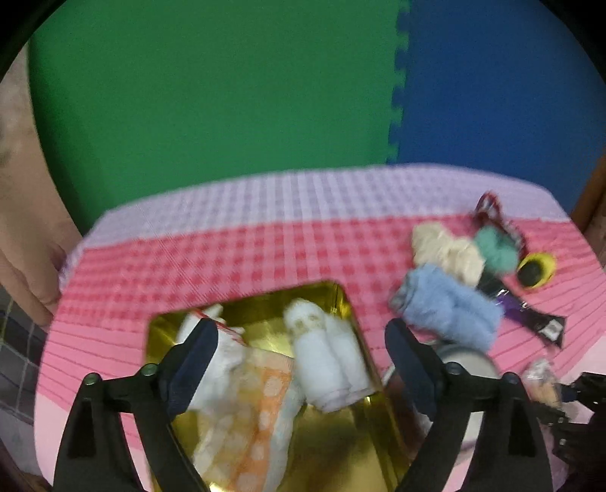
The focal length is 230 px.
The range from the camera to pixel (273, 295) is 7 inches.
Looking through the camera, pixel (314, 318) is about 6 inches away.
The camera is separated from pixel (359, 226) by 12 inches.
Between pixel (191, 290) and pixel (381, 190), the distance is 12 inches.
